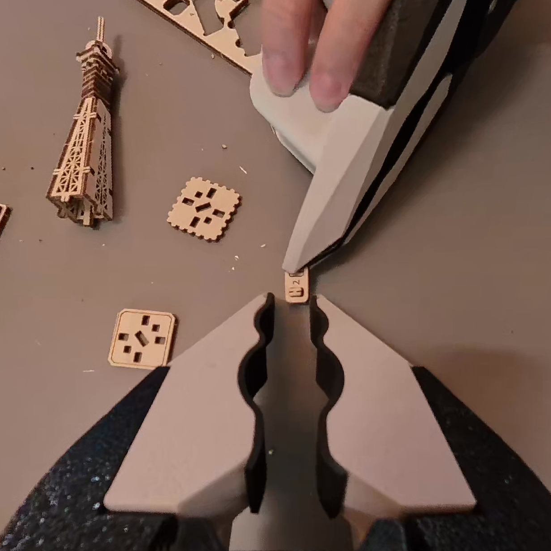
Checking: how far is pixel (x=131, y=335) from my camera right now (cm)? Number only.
15.6
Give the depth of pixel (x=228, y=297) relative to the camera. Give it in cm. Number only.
16.2
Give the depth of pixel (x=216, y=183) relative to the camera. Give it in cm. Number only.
18.6
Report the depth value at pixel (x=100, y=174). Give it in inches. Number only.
7.1
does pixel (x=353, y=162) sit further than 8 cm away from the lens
yes
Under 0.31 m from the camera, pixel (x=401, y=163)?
yes
